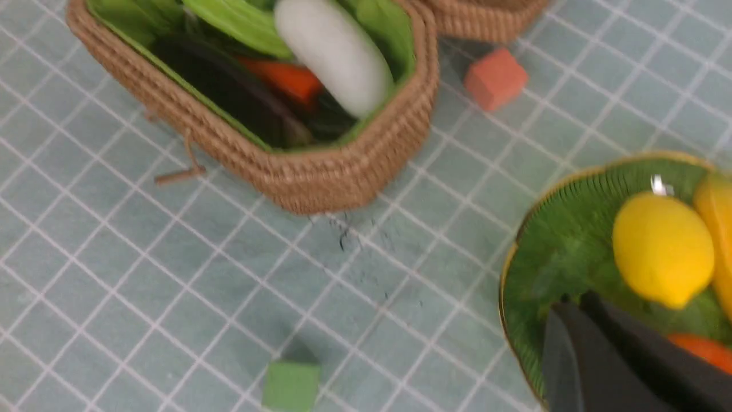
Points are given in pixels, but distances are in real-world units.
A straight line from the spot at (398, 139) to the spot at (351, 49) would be 7.7 cm long.
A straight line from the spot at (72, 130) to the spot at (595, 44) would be 49.1 cm long.
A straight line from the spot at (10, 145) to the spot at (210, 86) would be 22.2 cm long.
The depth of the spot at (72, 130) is 48.2 cm.
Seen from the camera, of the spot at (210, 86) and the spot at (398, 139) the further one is the spot at (210, 86).
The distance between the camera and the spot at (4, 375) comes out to 43.0 cm.
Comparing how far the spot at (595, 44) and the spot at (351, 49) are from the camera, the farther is the spot at (595, 44).
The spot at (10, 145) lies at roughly 48.1 cm from the camera.
